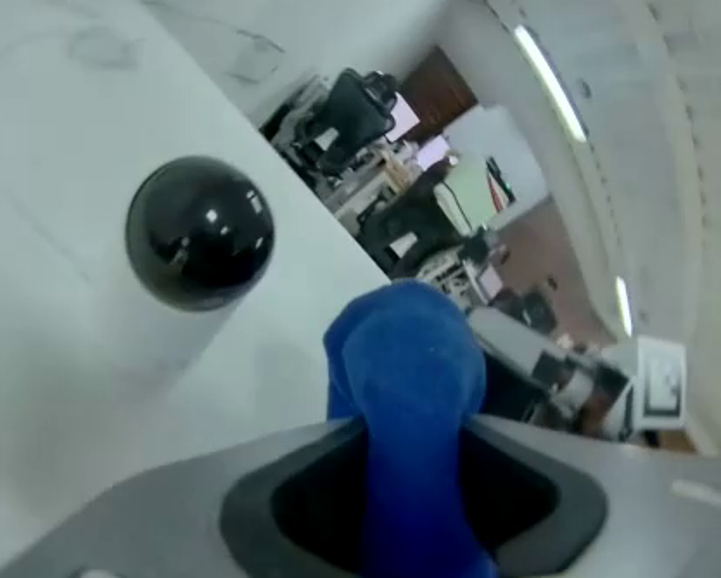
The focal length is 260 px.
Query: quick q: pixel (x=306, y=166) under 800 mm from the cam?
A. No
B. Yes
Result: A
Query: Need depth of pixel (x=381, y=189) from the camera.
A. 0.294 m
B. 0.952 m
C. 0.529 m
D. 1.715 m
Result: D
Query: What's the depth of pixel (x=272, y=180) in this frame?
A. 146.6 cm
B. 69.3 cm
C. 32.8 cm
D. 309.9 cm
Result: C
